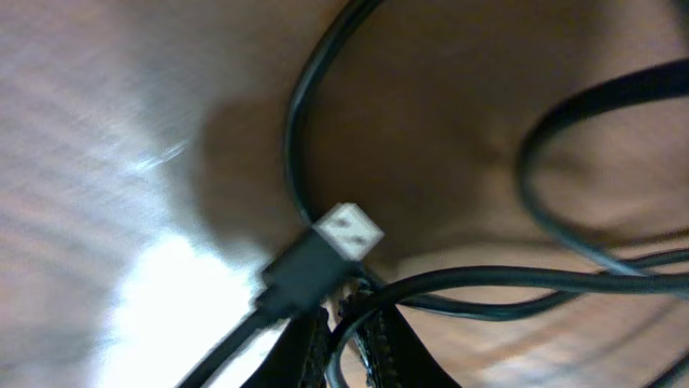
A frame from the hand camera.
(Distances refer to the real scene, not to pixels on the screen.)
Euclidean distance point (489, 248) to point (73, 64): 0.114 m.
viewer distance to point (20, 19): 0.067 m.
point (108, 91) range from camera: 0.073 m.
depth at point (465, 97): 0.087 m.
point (333, 39) distance to camera: 0.076 m.
point-to-point distance point (333, 39)–point (465, 97): 0.036 m.
nearer of point (489, 248) and point (73, 64): Point (73, 64).
point (108, 91)–point (20, 19) distance: 0.018 m.
